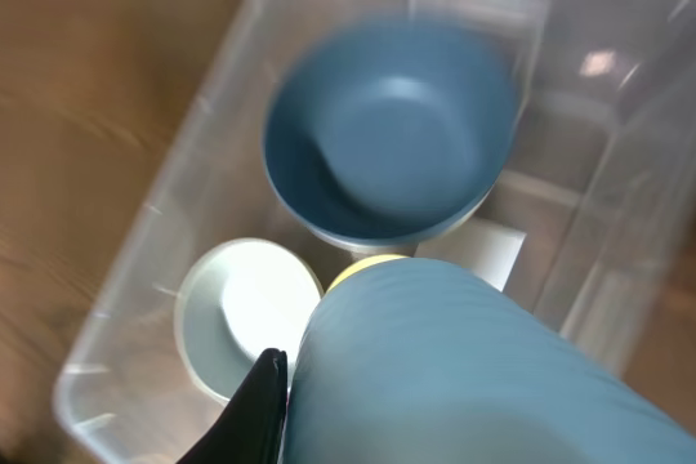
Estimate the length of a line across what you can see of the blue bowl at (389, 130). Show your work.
Actual size: about 16.1 cm
Opposite edges: (270, 113), (508, 150)
Size in pixels = sqrt((508 - 270)^2 + (150 - 113)^2) = 241 px
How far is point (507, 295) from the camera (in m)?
0.32
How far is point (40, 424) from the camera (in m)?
0.44
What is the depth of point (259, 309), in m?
0.36
